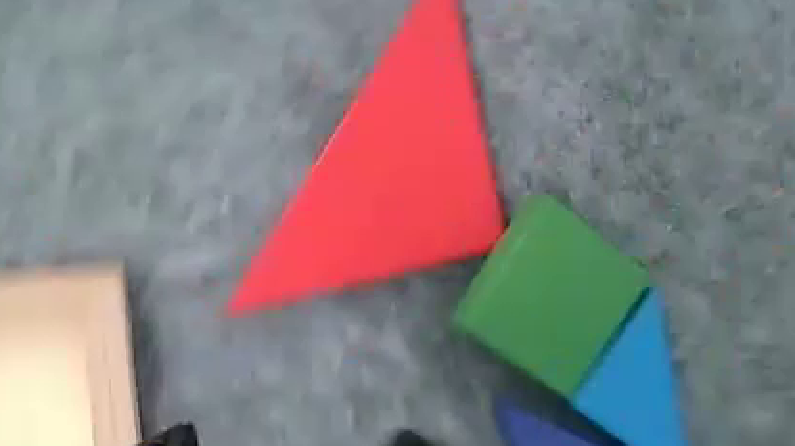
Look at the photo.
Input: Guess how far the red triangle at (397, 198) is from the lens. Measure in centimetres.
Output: 20.5 centimetres.
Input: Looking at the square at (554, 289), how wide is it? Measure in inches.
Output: 1.3 inches.
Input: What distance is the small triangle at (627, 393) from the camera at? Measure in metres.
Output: 0.205 metres.
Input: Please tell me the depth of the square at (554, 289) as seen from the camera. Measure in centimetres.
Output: 20.4 centimetres.
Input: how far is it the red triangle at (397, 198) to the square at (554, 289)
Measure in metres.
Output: 0.043 metres.
